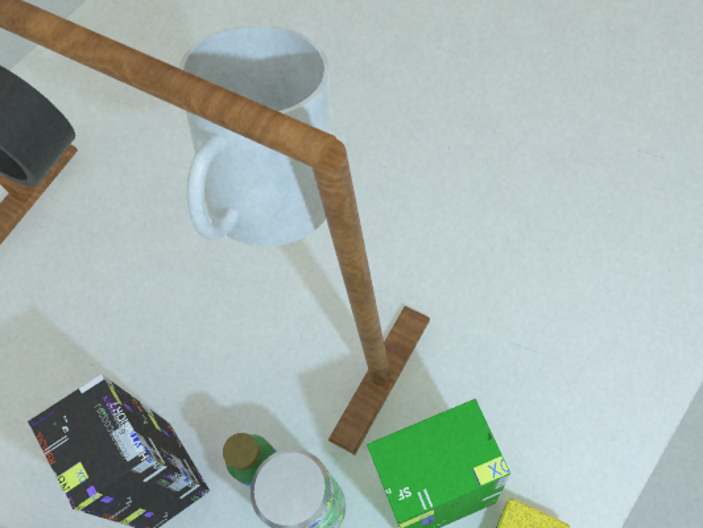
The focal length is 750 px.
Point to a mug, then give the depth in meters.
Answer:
[243, 168], 0.460 meters

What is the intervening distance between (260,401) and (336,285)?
0.485 feet

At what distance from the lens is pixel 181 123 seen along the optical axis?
93.6cm

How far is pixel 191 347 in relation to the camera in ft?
2.65

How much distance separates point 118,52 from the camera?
0.43m

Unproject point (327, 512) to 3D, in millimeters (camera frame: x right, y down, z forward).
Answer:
(-20, 207, 626)

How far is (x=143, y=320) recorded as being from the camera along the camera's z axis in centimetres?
82.8

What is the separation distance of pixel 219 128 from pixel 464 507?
0.39m

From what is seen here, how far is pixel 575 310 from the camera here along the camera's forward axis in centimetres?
78.0

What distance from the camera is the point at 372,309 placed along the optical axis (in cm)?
58.0

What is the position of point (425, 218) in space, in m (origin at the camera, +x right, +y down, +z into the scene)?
(0.083, -0.051, 0.846)

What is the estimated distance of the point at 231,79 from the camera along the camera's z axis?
0.51 metres

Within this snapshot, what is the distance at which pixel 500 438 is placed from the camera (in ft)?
2.40

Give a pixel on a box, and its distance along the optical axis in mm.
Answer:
(118, 457), 589 mm

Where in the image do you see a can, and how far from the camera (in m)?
[298,496], 0.610 m
